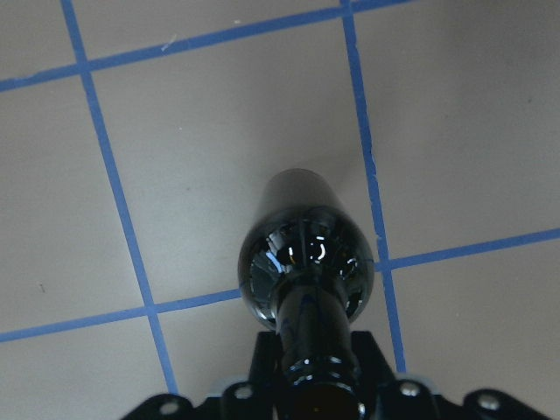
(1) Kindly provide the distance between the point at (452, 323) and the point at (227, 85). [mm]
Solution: approx. 323 millimetres
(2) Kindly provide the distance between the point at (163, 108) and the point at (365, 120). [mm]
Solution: approx. 187 millimetres
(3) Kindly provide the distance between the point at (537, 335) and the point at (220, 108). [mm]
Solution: approx. 392 millimetres
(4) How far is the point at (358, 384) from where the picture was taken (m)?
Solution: approx. 0.121 metres
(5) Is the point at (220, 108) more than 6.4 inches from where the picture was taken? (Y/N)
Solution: Y
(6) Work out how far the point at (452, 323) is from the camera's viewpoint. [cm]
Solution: approx. 41.3 centimetres
